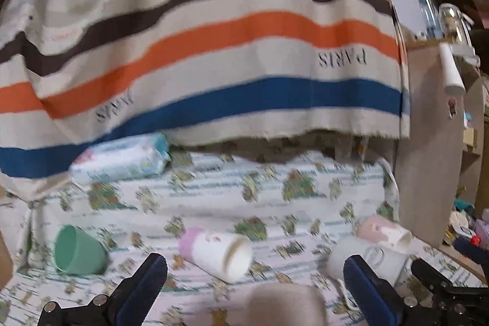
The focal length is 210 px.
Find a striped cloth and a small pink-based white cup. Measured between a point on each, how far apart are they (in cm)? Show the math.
Striped cloth: pixel (202, 54), depth ≈ 32.6 cm
Small pink-based white cup: pixel (210, 255), depth ≈ 29.5 cm
Gap across the image ≈ 35.5 cm
Depth gap = 32.6 − 29.5 = 3.1 cm
Distance = √(gap across the image² + depth gap²) = √(35.5² + 3.1²) = 35.6 cm
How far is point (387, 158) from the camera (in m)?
0.499
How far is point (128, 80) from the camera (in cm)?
34.1
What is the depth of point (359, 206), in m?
0.489
